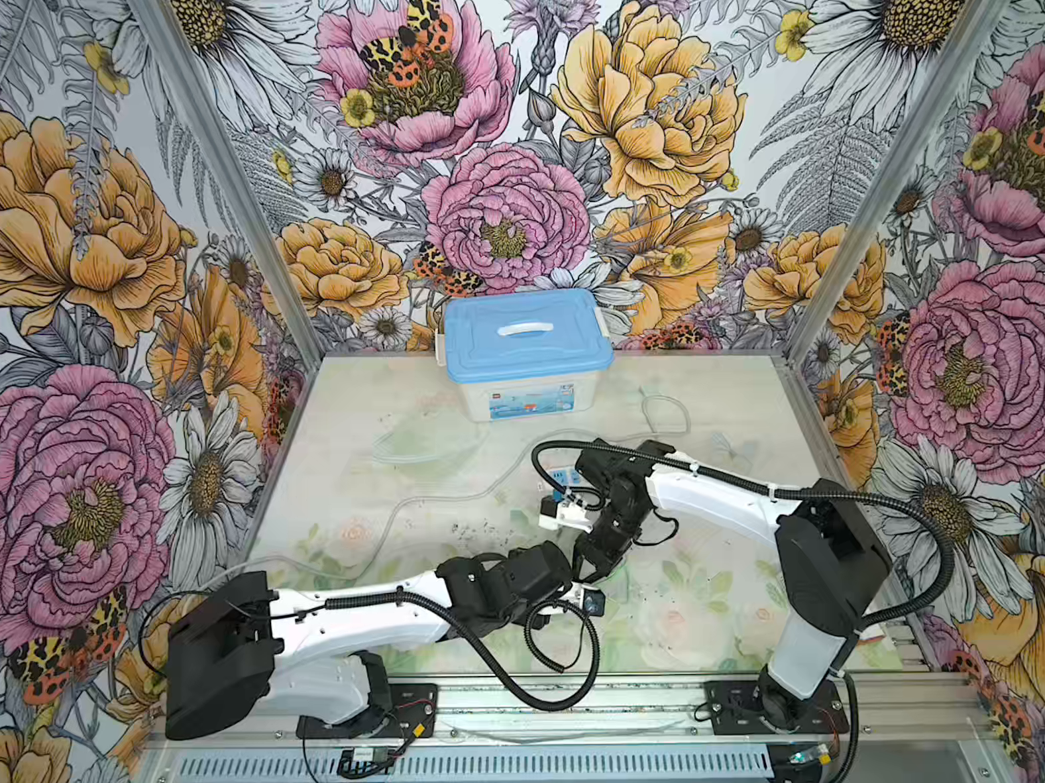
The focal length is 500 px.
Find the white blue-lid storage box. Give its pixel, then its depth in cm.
(511, 354), 99.9 cm
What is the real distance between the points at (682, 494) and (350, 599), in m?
0.38
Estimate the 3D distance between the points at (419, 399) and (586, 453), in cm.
54.0
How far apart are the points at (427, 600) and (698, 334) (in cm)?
96.4
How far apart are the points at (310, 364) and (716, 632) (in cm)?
107.6
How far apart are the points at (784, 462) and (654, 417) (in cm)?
27.7
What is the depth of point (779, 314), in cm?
119.7
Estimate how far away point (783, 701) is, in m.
0.66
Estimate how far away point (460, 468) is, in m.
1.04
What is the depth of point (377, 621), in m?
0.49
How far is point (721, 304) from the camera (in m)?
1.18
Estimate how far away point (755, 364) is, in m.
1.23
